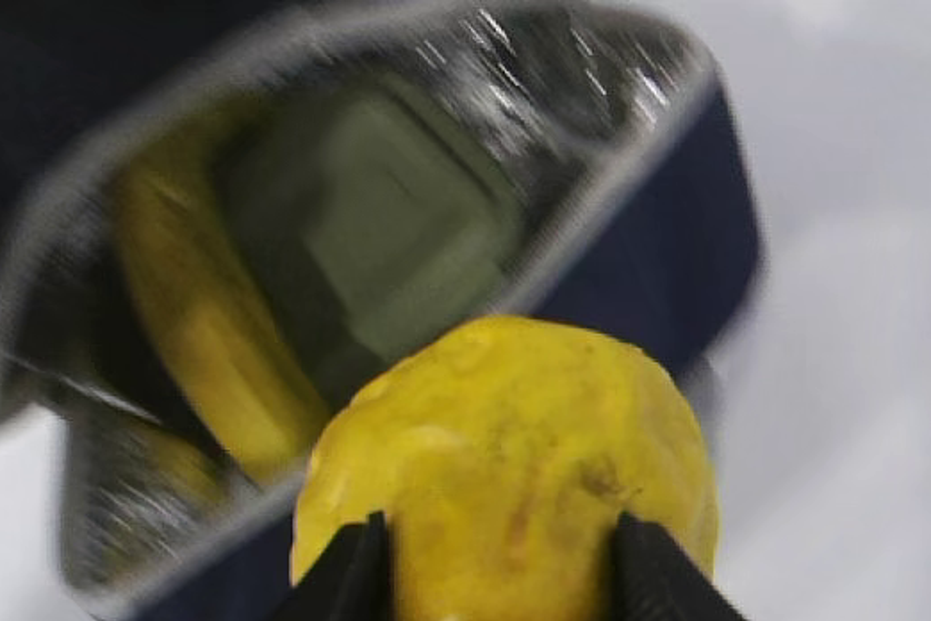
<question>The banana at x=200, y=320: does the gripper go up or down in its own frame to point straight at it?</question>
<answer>down</answer>
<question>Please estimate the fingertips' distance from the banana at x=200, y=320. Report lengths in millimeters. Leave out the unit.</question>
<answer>213</answer>
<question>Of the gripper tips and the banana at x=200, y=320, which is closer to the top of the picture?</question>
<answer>the banana at x=200, y=320</answer>
